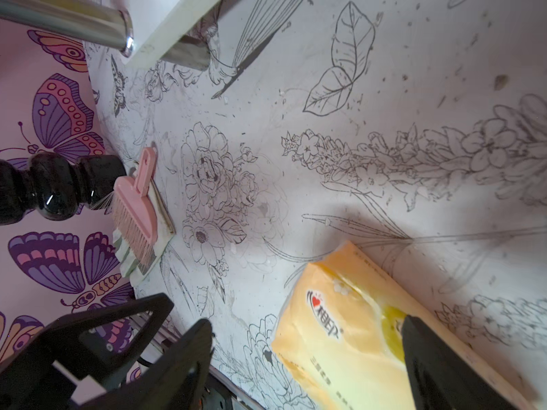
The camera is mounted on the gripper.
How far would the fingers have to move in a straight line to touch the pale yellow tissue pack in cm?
4.3
